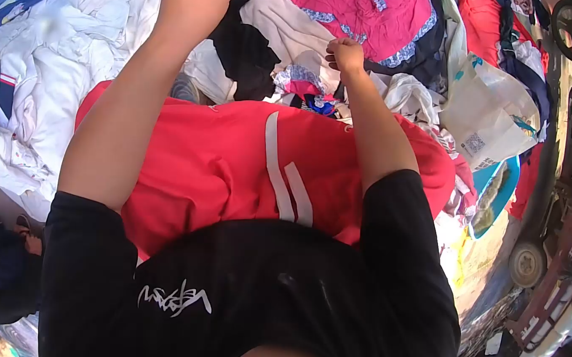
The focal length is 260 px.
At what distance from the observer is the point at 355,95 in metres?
0.46

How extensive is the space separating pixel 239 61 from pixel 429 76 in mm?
649

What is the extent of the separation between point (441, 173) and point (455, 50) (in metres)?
0.65

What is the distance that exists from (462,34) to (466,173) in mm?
544

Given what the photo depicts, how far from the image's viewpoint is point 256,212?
0.46 m

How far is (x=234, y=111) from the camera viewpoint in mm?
519

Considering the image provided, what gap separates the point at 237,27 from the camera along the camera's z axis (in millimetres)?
621

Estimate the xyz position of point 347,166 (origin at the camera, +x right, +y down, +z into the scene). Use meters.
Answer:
(0.129, -0.023, 0.535)

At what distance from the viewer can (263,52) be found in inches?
26.34

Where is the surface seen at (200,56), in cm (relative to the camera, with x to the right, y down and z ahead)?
(-24.9, -36.4, 67.7)

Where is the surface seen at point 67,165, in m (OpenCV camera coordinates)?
(-0.252, -0.007, 0.223)

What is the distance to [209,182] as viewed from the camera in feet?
1.38

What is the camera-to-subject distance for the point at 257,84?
733mm

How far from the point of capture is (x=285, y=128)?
61.7 cm

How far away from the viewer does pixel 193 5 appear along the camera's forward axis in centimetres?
18.9

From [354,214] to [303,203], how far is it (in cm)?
9.8
